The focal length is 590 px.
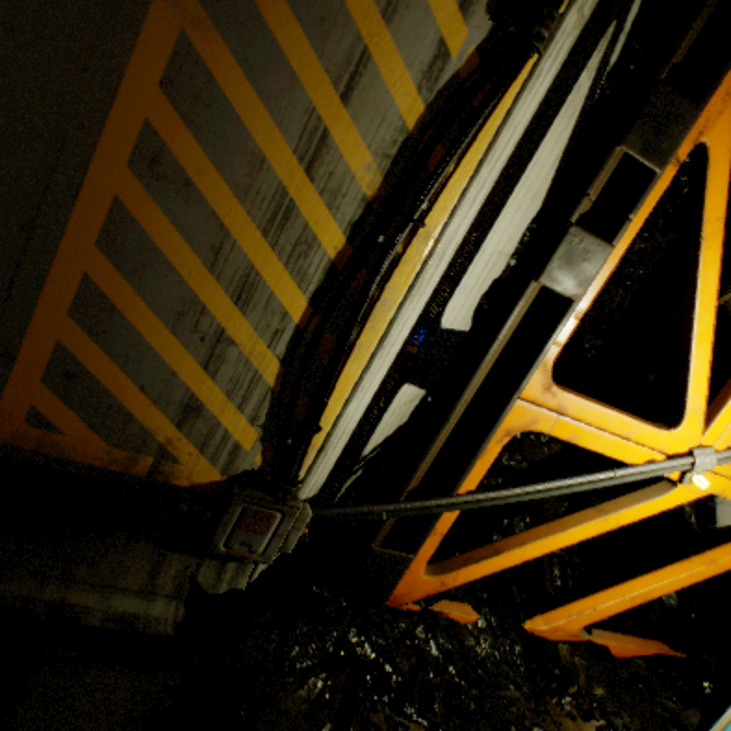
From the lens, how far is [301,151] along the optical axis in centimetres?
337

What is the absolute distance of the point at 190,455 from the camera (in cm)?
414

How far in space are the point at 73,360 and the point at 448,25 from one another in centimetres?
300

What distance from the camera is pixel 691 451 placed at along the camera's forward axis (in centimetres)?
570

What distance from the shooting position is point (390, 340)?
426 centimetres

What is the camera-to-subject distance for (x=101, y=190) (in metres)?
3.15

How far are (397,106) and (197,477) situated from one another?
9.30 ft

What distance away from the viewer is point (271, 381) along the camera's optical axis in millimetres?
4051

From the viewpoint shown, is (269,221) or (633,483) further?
(633,483)

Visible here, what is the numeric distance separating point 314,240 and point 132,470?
2007 millimetres

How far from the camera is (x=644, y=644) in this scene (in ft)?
23.4

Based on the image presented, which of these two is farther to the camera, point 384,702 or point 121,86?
point 384,702

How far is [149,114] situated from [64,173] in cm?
57

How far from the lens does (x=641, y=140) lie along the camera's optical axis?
3.95 meters

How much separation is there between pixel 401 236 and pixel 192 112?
1.45 meters

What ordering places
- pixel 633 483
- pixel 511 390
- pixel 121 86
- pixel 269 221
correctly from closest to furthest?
1. pixel 121 86
2. pixel 269 221
3. pixel 511 390
4. pixel 633 483

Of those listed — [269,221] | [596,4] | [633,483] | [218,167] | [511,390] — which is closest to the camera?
[218,167]

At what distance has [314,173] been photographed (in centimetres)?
345

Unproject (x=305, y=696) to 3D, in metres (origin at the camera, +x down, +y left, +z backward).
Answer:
(2.33, 0.45, -4.47)

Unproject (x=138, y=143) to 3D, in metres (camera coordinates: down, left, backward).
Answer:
(-1.22, 1.25, -3.09)

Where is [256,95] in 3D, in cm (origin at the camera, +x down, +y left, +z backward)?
(-151, 61, -315)

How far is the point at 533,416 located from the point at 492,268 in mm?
1657
